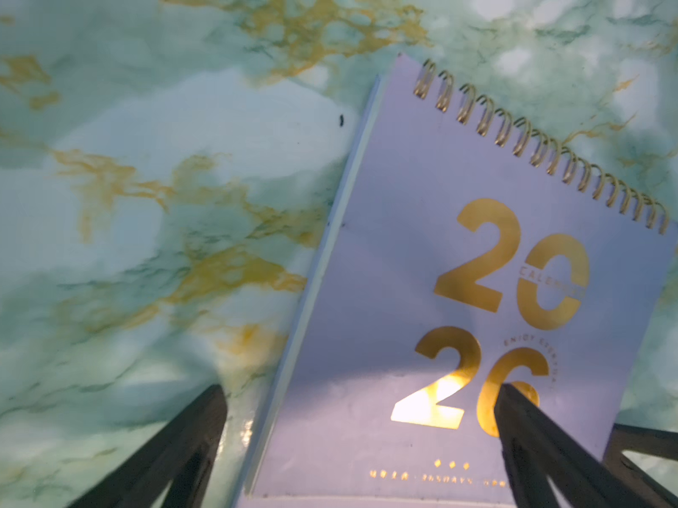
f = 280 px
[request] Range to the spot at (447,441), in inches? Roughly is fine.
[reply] 5 inches, roughly.
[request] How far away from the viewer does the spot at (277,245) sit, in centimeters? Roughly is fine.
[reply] Somewhere near 10 centimeters.
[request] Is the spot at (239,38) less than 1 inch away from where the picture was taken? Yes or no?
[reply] No.
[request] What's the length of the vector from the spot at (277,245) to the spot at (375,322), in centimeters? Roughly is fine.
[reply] About 4 centimeters apart.
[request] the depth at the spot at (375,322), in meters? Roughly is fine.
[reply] About 0.10 meters.
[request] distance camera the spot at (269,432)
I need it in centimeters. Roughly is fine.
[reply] Close to 10 centimeters.
